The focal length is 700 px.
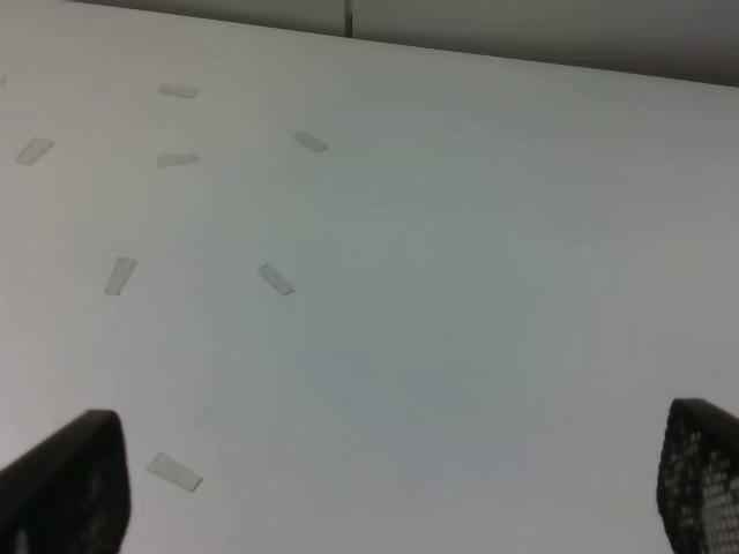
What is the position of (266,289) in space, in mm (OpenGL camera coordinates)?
(-66, -7, -436)

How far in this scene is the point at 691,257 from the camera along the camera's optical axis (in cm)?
47.5

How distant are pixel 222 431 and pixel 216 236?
14.9 centimetres

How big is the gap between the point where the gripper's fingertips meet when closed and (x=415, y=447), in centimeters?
25.1

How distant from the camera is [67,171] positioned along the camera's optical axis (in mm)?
505

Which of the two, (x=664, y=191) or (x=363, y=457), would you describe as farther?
(x=664, y=191)

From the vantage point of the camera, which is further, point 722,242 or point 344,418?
point 722,242

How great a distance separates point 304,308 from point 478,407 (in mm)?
120

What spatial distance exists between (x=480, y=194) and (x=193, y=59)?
11.19 inches

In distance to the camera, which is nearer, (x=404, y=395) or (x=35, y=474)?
(x=35, y=474)

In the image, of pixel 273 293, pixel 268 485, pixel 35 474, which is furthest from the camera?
pixel 273 293

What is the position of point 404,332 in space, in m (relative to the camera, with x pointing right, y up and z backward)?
(0.019, -0.033, -0.417)

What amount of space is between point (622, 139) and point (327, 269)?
0.277m

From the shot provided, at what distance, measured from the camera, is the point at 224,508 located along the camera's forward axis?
33.5 centimetres

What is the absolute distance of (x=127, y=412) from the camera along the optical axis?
37.4cm

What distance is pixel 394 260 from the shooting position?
18.11 inches

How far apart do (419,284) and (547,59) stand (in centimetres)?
33.3

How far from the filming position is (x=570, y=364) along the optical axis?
0.407 metres

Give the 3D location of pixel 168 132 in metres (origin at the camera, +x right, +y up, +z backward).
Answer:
(-0.156, 0.112, -0.540)

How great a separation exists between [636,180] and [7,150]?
464 millimetres

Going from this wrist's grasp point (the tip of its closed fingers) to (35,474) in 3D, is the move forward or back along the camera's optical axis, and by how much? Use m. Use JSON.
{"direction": "back", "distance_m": 0.025}

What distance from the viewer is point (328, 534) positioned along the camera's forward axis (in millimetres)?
329

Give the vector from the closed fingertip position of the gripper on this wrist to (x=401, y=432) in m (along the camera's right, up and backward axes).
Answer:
(0.013, -0.051, -0.249)

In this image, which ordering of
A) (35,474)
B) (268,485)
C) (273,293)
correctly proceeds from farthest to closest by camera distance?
(273,293)
(268,485)
(35,474)

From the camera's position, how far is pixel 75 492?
0.102 metres

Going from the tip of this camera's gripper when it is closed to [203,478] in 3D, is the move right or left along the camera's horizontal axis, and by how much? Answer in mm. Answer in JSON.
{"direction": "left", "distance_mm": 85}

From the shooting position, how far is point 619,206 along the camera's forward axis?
0.510 meters
